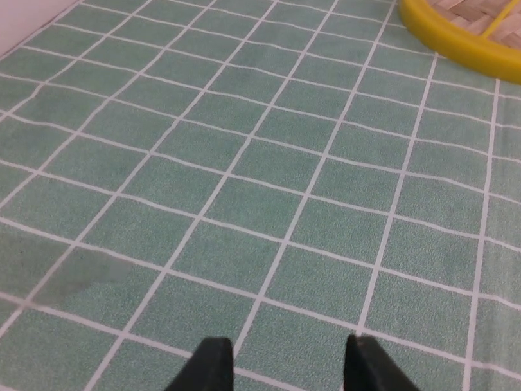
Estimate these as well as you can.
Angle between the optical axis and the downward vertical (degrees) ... 49
